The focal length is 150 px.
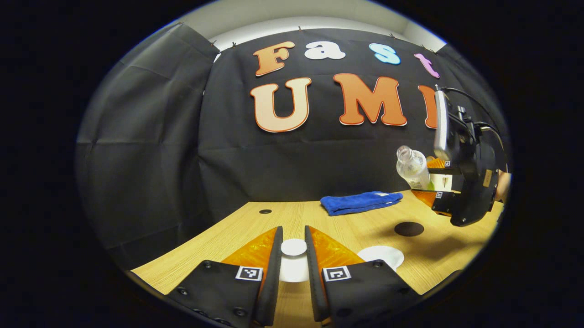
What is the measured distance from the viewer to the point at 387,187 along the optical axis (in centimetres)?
66.3

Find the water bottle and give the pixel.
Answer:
(412, 168)

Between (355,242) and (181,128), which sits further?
(181,128)

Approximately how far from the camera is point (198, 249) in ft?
0.88

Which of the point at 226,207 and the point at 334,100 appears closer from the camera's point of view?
the point at 334,100

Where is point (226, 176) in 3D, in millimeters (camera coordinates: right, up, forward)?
(-370, -66, 760)

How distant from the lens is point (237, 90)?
28.80 inches

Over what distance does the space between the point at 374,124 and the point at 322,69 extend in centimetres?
44.2

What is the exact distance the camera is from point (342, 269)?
61 mm

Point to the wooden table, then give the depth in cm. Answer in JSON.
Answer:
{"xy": [228, 237], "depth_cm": 37.9}

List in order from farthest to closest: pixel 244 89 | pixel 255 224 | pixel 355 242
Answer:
pixel 244 89, pixel 255 224, pixel 355 242

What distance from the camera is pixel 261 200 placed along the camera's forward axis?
0.80 meters

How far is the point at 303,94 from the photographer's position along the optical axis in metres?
0.68

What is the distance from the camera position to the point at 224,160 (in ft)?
2.43

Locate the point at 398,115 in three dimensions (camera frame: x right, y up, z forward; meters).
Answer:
(0.557, 0.303, 0.574)

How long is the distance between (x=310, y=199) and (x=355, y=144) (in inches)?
15.61

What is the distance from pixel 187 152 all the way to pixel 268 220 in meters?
0.53

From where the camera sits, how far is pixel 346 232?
15.56 inches

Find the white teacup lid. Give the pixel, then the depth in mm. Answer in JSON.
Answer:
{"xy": [293, 247], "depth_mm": 101}

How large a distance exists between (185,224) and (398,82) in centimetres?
138.3
